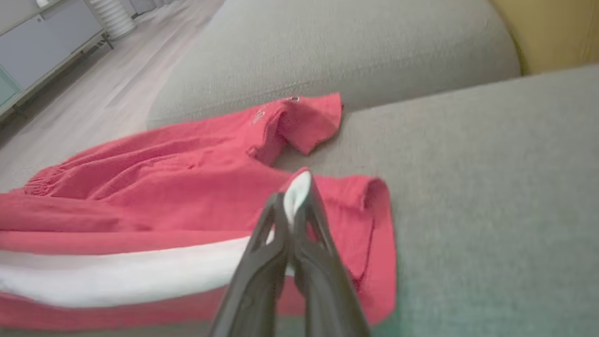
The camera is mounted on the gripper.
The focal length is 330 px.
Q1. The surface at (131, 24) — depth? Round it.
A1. approx. 300 cm

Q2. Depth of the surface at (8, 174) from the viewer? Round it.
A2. approx. 149 cm

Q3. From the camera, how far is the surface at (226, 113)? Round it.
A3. approx. 47 cm

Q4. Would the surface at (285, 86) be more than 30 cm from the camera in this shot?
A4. yes

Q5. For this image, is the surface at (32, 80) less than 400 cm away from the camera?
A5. yes

